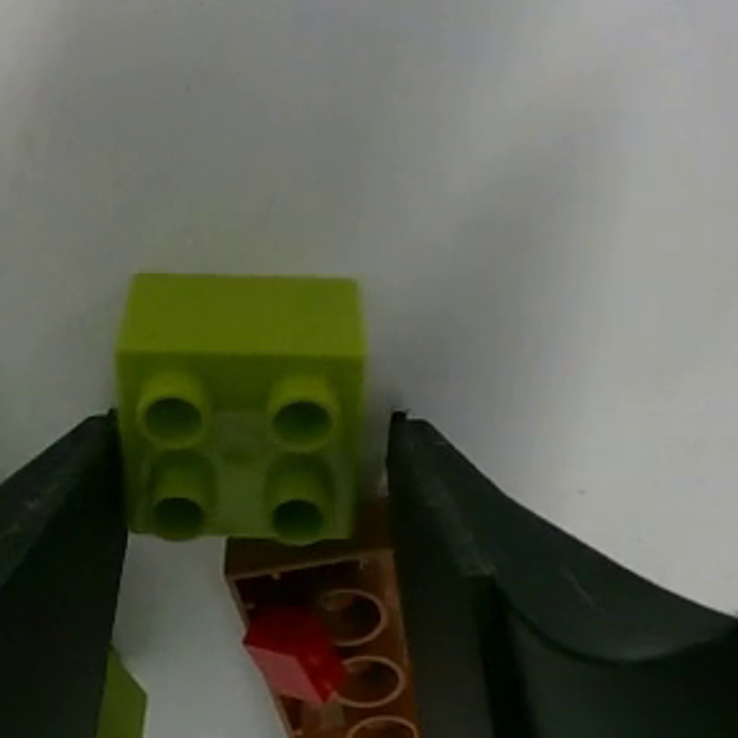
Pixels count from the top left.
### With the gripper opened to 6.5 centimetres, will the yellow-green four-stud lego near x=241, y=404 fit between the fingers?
yes

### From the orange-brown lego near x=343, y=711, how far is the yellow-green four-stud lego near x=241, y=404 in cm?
around 7.5 centimetres

